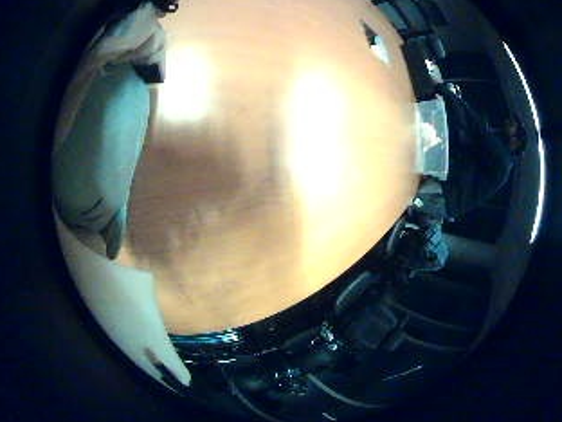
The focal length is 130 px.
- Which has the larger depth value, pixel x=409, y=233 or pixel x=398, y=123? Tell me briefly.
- Of pixel x=409, y=233 and pixel x=398, y=123, the more distant from the viewpoint is pixel x=409, y=233.
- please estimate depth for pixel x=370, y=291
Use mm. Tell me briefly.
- In camera coordinates, pixel x=370, y=291 has a depth of 1233 mm.
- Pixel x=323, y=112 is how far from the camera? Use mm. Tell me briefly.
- The camera sees pixel x=323, y=112 at a depth of 157 mm.
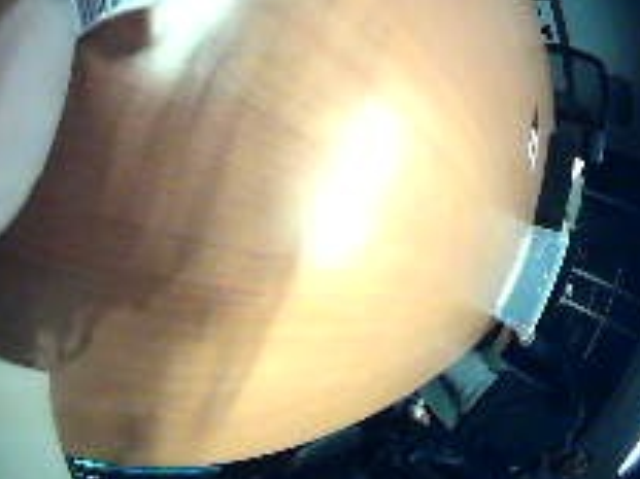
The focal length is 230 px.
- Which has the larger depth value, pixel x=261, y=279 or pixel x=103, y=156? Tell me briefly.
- Of pixel x=261, y=279 and pixel x=103, y=156, the more distant from the viewpoint is pixel x=261, y=279.
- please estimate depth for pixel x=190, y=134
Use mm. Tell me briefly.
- In camera coordinates, pixel x=190, y=134 has a depth of 79 mm.
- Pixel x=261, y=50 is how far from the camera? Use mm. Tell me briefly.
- The camera sees pixel x=261, y=50 at a depth of 79 mm.
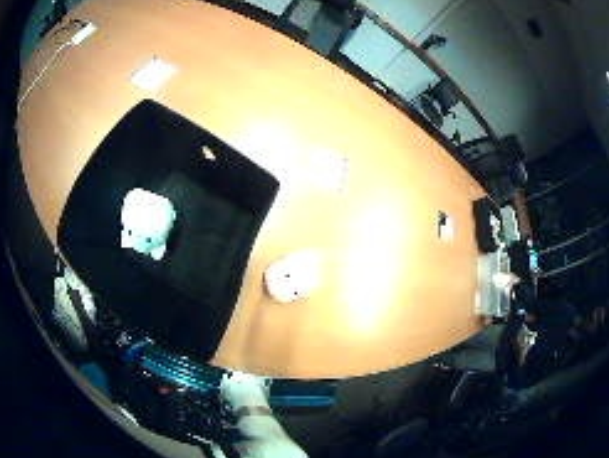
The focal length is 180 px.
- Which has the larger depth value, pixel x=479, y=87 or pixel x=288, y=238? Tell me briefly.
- Of pixel x=479, y=87 and pixel x=288, y=238, the more distant from the viewpoint is pixel x=479, y=87.
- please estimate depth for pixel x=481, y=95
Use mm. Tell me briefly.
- In camera coordinates, pixel x=481, y=95 has a depth of 1456 mm.
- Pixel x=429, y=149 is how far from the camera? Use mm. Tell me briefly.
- The camera sees pixel x=429, y=149 at a depth of 992 mm.
